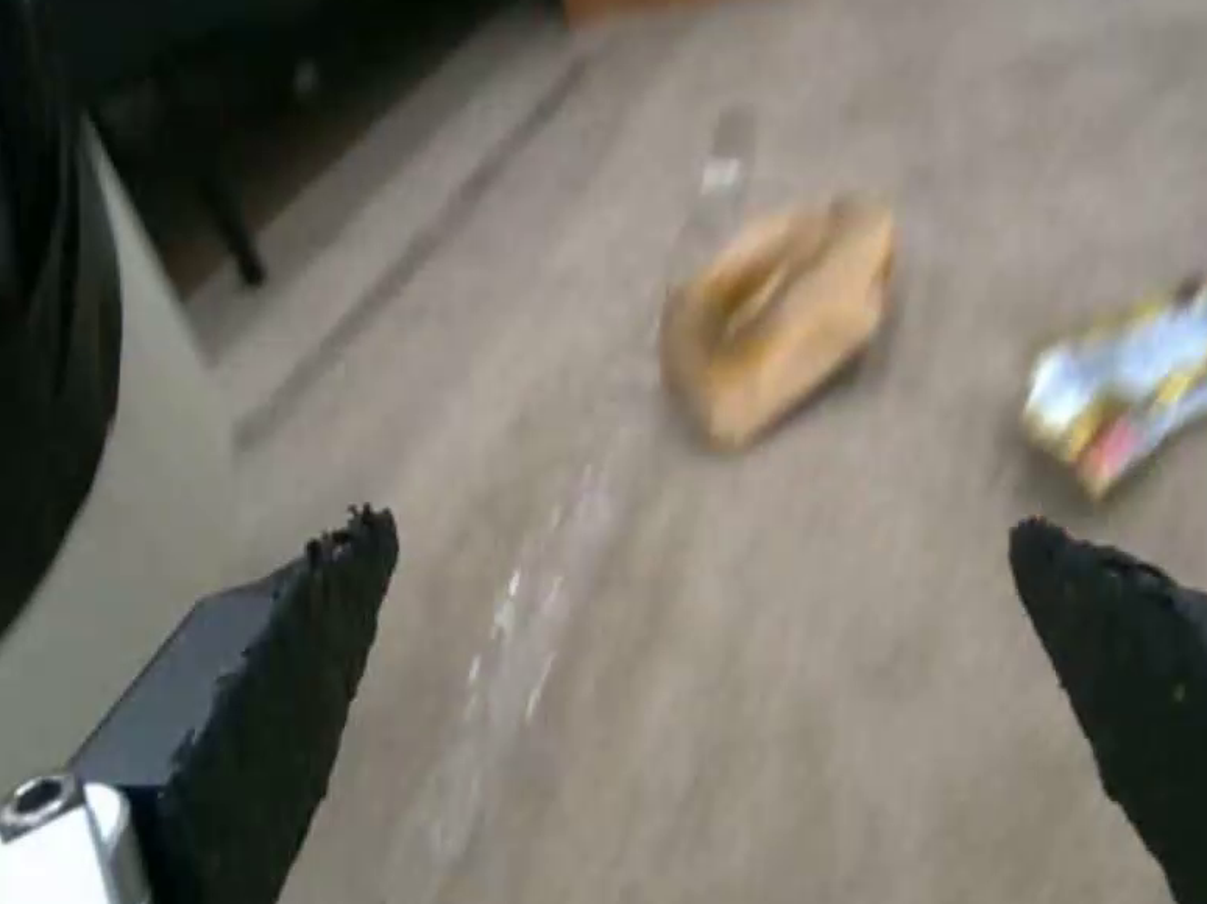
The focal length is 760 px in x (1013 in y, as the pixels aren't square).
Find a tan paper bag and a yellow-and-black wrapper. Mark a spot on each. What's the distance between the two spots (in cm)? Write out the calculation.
Tan paper bag: pixel (777, 314), depth ≈ 49.3 cm
Yellow-and-black wrapper: pixel (1168, 370), depth ≈ 42.2 cm
Difference in the image plane ≈ 21.1 cm
Depth difference = 49.3 - 42.2 = 7.1 cm
Straight-line distance = sqrt(difference in the image plane^2 + depth difference^2) = sqrt(21.1^2 + 7.1^2) = 22.3 cm
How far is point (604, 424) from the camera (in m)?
0.544
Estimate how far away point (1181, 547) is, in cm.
36.7
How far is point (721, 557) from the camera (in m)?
0.440
